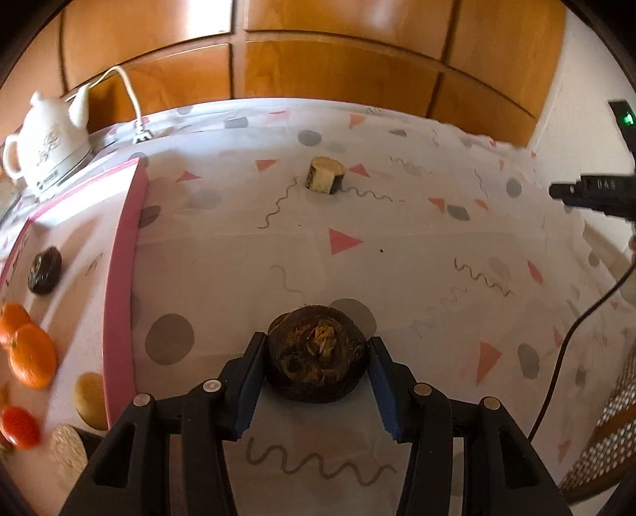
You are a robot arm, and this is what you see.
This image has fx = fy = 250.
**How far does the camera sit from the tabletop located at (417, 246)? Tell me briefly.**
From where the picture was taken, the tabletop located at (417, 246) is about 7 in away.

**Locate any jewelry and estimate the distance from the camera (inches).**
I don't see any jewelry in this image.

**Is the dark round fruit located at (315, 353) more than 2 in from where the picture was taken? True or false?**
true

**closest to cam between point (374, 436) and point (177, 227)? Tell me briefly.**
Comparing point (374, 436) with point (177, 227), the nearer to the camera is point (374, 436).

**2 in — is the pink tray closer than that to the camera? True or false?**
false

